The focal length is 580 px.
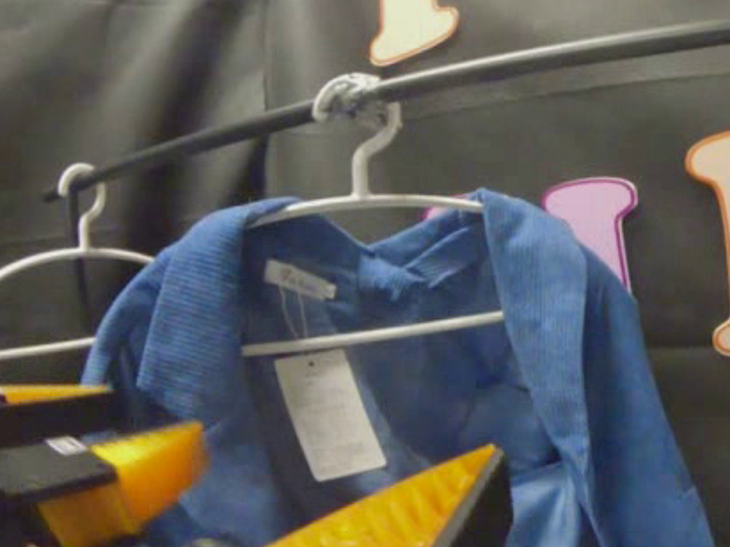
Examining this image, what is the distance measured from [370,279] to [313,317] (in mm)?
66

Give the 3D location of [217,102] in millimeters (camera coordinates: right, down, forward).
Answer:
(-282, -308, 938)

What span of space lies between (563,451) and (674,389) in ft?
1.215

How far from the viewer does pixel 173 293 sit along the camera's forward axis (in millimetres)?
320

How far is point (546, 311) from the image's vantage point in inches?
13.80

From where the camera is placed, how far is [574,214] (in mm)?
665

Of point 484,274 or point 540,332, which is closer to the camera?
point 540,332

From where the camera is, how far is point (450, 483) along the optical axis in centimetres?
13.2

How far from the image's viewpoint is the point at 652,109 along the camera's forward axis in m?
0.587

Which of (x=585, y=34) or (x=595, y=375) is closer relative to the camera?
(x=595, y=375)

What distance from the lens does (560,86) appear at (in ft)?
2.172

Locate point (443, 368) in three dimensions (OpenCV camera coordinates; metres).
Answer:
(0.059, 0.084, 0.448)

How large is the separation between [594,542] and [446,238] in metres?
0.286

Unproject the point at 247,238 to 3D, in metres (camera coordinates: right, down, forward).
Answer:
(-0.078, -0.022, 0.364)

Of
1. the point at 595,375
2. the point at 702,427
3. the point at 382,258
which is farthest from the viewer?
the point at 702,427

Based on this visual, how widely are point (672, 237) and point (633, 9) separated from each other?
34.9 centimetres

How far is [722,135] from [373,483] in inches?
21.39

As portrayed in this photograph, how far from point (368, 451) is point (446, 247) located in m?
0.174

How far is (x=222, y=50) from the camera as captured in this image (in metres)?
0.948

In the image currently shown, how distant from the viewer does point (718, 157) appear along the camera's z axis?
52.9 cm

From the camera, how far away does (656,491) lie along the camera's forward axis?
366 mm

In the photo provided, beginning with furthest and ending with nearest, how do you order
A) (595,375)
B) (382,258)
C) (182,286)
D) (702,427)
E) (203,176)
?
(203,176) → (702,427) → (382,258) → (595,375) → (182,286)

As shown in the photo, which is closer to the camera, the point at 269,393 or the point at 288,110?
the point at 269,393
